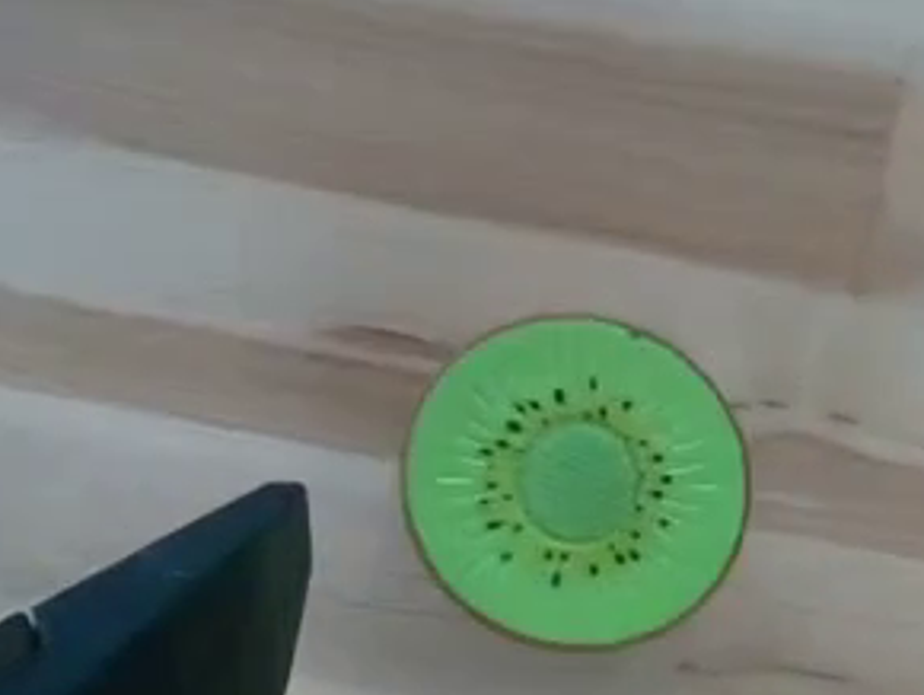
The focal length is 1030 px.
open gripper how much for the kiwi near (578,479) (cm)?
4.9 cm
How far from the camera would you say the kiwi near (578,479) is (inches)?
5.8 in
